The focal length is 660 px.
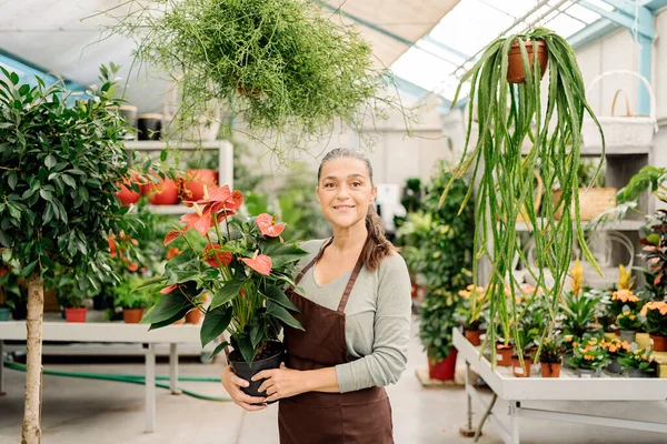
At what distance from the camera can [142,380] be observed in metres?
4.93

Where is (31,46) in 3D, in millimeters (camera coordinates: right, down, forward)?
(-1436, -839, 3127)

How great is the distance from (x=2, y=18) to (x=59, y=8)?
41 cm

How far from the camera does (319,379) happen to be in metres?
1.53

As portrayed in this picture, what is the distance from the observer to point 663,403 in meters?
4.02

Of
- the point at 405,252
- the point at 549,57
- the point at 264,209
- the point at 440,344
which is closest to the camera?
the point at 549,57

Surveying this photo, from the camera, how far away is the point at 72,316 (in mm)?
3990

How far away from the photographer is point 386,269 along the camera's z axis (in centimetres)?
160

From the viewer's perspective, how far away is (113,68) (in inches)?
90.7

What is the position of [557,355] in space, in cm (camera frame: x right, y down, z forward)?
(100, 60, 292)

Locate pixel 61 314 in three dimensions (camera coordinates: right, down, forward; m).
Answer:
(-1.76, 0.60, 4.25)

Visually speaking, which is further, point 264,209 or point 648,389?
point 264,209

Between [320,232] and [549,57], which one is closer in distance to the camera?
[549,57]

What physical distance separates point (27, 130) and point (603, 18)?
434cm

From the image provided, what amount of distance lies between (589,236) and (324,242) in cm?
294

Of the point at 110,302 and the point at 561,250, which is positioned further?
the point at 110,302

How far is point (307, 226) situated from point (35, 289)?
7771 millimetres

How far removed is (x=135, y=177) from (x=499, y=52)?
5.30 feet

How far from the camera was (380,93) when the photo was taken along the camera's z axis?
70.5 inches

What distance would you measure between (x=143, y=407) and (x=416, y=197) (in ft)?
21.9

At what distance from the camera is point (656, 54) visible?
4.70 meters

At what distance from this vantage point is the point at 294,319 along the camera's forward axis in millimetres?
1480

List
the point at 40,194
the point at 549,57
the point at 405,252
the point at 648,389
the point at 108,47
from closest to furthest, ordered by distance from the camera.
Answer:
the point at 549,57, the point at 40,194, the point at 648,389, the point at 108,47, the point at 405,252
